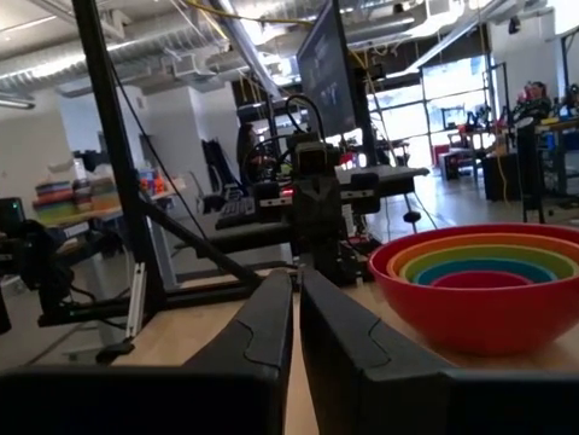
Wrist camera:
### Distance from camera to the surface at <185, 114>: does it exceed 2.4 metres?
Yes

### Depth reading at the surface at <366, 199>? I need it in m. Digits only.
0.62

### Taking depth into account, what's the distance between the surface at <490, 213> and the surface at <185, 114>? I need it in m. Digits only.
3.51

### Please report the distance between the lens and the surface at <150, 318>. I need it in m. Digits only.
0.75

